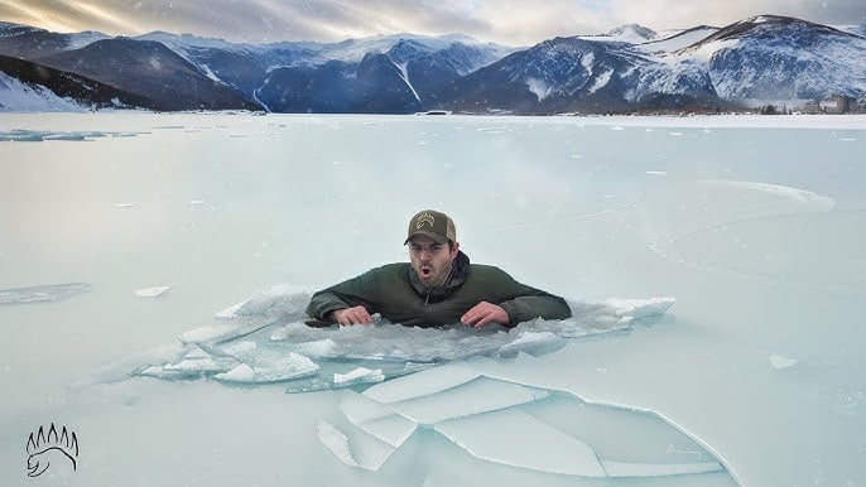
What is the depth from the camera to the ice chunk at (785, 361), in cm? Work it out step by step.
Edges: (768, 357), (797, 363)
Real size parallel to the image plane ≈ 16.4 cm
Size in pixels = √((797 − 768)² + (363 − 357)²) = 30 px
Focal length ≈ 700 px
Distance from the camera = focal length × real size / size in pixels = 700 × 16.4 / 30 = 382.7 cm
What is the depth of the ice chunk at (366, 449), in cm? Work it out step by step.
Edges: (316, 426), (393, 453)
Real size parallel to the image plane ≈ 33.5 cm
Size in pixels = √((393 − 316)² + (453 − 426)²) = 82 px
Distance from the camera = focal length × real size / size in pixels = 700 × 33.5 / 82 = 286.0 cm
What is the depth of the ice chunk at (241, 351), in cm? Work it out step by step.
Edges: (219, 350), (257, 350)
Real size parallel to the image plane ≈ 22.2 cm
Size in pixels = 257 − 219 = 38 px
Distance from the camera = focal length × real size / size in pixels = 700 × 22.2 / 38 = 408.9 cm
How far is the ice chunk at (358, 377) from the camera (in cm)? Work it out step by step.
Edges: (332, 379), (384, 374)
Real size parallel to the image plane ≈ 27.3 cm
Size in pixels = √((384 − 332)² + (379 − 374)²) = 52 px
Distance from the camera = focal length × real size / size in pixels = 700 × 27.3 / 52 = 367.5 cm
